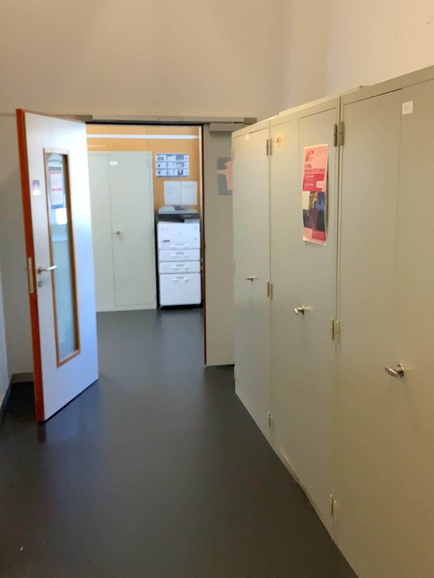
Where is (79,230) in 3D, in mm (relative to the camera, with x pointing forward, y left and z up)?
(4633, 998, 423)

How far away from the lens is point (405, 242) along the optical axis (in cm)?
201

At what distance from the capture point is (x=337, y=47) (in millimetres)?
4439

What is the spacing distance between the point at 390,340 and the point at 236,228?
2331 mm

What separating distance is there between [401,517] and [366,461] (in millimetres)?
312

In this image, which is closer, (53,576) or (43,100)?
(53,576)

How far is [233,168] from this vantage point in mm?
4270

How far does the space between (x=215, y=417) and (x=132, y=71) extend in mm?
2755

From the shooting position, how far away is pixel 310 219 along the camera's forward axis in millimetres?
2887

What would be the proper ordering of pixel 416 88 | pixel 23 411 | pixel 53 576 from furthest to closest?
pixel 23 411
pixel 53 576
pixel 416 88

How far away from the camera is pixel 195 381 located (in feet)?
16.3

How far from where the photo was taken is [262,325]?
397 cm

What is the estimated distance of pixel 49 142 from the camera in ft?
13.9

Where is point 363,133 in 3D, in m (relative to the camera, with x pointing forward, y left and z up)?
(2.27, -0.53, 0.56)

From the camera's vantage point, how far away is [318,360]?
2882 millimetres

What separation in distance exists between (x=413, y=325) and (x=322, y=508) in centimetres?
132

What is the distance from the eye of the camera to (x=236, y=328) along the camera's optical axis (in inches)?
181

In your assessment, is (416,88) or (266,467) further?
(266,467)

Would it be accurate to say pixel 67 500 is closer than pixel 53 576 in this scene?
No

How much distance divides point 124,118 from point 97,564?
3.30 meters

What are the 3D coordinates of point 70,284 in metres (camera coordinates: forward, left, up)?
(4.65, 1.07, 0.04)

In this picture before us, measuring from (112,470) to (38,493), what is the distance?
1.35 ft

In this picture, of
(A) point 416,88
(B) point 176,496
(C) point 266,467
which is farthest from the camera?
(C) point 266,467
